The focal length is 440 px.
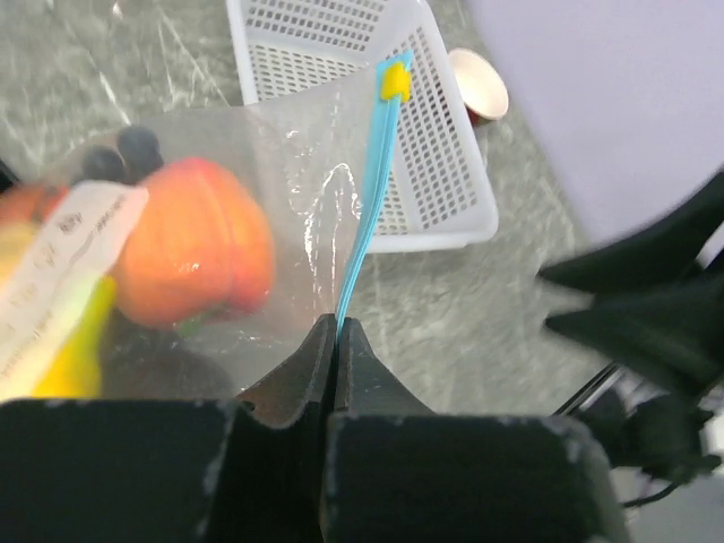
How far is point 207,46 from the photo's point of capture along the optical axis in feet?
1.64

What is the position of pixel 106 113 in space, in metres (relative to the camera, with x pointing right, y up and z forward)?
(-0.243, 0.154, 0.419)

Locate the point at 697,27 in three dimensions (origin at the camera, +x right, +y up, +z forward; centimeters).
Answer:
(45.7, 33.5, 59.6)

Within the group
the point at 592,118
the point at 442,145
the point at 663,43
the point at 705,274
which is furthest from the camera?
the point at 592,118

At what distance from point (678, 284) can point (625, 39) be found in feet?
1.88

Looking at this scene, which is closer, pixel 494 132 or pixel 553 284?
pixel 553 284

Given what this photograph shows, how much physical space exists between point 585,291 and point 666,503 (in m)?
0.55

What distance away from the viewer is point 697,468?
45.3 cm

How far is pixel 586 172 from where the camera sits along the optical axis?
2.502 feet

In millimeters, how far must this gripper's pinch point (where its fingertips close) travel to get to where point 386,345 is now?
344

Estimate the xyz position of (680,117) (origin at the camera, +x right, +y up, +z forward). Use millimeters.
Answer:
(467, 229, 639)

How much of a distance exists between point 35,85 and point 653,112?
787mm

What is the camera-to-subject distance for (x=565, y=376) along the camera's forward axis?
24.03 inches

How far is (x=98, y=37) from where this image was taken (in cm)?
44.1

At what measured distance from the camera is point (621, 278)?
0.27 metres

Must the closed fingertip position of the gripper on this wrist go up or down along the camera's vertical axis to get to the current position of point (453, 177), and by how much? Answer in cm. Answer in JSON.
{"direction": "up", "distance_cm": 13.2}

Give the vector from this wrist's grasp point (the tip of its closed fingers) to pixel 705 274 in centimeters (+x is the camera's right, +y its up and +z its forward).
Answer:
(20.8, 1.8, 10.7)

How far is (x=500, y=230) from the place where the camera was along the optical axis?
644 millimetres

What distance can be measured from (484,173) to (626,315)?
30.5cm

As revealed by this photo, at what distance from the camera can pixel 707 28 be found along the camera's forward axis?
588 millimetres

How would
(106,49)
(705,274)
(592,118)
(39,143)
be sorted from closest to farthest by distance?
(705,274) < (39,143) < (106,49) < (592,118)

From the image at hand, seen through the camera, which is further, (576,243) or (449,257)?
(576,243)

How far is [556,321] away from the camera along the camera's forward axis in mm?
236

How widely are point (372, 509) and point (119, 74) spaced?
1.716ft

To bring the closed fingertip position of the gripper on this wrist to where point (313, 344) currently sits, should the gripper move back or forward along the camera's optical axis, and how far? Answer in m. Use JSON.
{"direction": "back", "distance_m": 0.035}

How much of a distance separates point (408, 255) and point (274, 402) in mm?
475

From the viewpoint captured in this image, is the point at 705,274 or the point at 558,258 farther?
the point at 558,258
